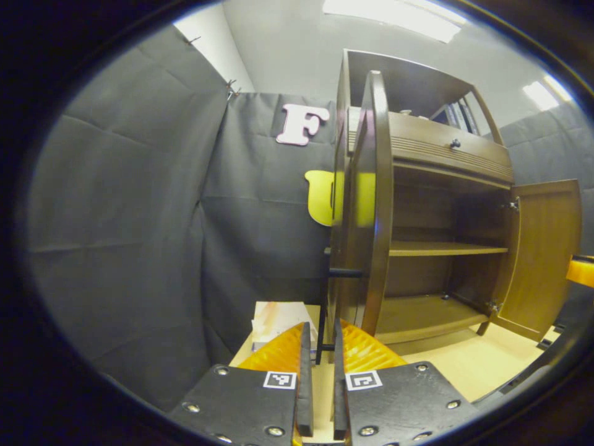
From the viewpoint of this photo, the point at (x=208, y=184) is eighty-nine centimetres away.
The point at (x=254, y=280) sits ninety-one centimetres from the camera.
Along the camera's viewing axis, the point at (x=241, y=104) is ninety centimetres out.
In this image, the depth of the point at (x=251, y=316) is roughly ninety-one centimetres.
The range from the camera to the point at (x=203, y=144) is eighty-four centimetres.
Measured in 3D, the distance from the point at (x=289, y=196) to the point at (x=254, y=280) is forty-nine centimetres.
